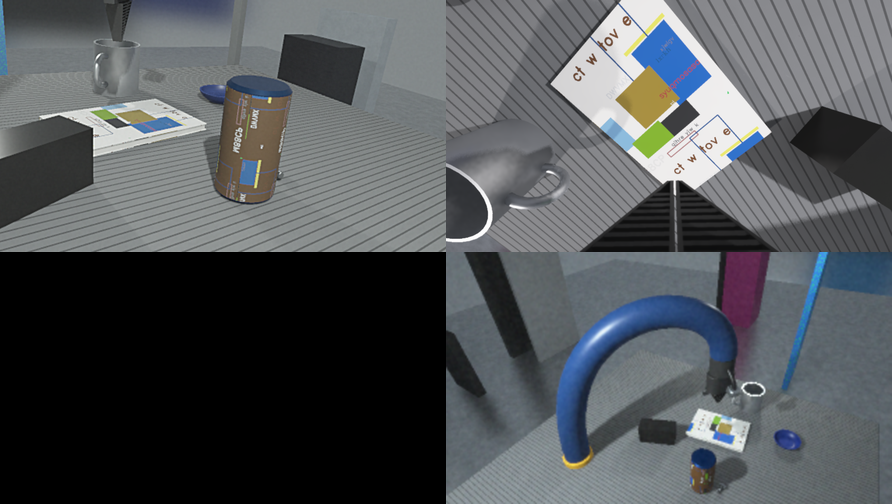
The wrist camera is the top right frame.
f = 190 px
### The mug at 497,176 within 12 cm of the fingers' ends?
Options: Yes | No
No

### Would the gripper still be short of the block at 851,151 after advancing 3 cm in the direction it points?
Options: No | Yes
Yes

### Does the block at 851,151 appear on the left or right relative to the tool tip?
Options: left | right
right

